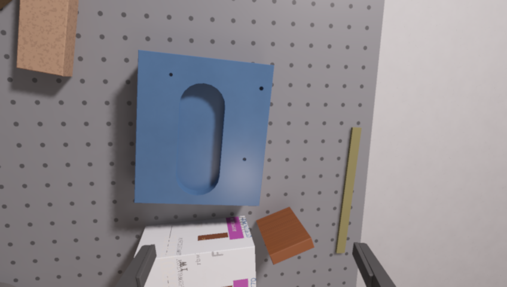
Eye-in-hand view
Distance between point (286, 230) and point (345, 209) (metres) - 0.121 meters
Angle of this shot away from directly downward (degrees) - 15°
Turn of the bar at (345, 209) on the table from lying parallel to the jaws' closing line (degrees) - 86°
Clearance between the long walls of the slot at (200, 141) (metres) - 0.052 meters
